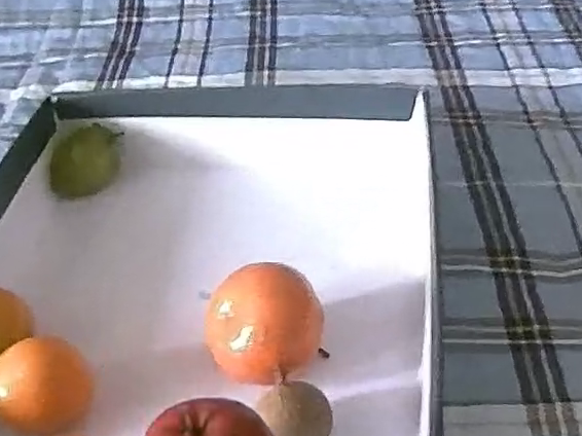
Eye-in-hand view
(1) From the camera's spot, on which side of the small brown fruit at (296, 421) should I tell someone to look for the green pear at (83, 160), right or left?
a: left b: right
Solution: a: left
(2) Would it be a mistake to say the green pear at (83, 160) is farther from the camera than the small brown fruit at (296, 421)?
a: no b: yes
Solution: a: no
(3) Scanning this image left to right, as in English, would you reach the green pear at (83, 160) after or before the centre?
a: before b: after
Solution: a: before
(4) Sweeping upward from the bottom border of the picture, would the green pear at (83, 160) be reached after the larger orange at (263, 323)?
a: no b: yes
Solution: b: yes
